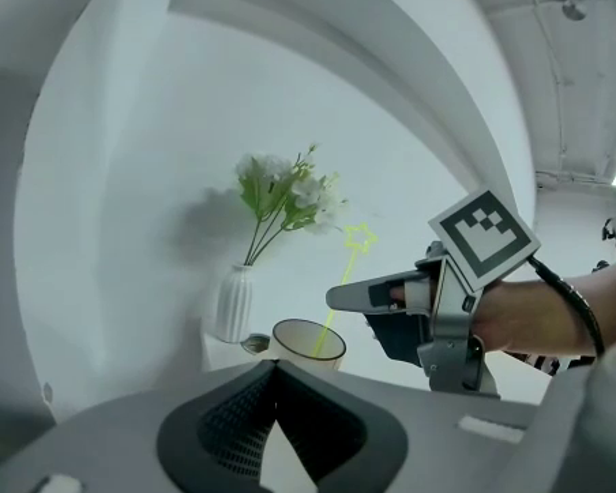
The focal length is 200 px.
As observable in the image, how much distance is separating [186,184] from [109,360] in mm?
359

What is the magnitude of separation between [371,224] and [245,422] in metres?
0.51

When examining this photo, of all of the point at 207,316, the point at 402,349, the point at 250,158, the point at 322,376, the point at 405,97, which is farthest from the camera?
the point at 405,97

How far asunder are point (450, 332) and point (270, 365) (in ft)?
0.45

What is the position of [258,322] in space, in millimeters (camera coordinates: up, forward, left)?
(-156, 394, 99)

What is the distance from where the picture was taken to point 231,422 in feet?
0.19

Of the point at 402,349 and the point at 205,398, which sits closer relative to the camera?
the point at 205,398

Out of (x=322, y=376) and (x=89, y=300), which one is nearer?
(x=322, y=376)

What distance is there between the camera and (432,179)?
0.67m

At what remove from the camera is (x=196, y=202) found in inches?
11.95

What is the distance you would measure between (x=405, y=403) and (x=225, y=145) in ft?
1.26

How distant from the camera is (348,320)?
1.740 feet

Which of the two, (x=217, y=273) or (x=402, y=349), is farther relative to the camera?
(x=217, y=273)

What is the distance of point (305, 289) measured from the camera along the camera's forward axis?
44.8 cm

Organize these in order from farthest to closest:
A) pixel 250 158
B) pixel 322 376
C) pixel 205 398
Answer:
pixel 250 158 → pixel 322 376 → pixel 205 398

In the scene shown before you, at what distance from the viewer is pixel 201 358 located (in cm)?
33.8

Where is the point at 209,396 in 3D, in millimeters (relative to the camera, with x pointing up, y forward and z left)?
(-57, 60, 35)

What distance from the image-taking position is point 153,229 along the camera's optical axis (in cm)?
27.0

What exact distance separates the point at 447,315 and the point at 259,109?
0.41 meters

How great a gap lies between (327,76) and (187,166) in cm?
36.8

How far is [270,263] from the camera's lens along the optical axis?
393 millimetres

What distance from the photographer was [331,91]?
0.41m

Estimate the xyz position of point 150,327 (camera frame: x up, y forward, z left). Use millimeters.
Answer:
(-143, 281, 274)
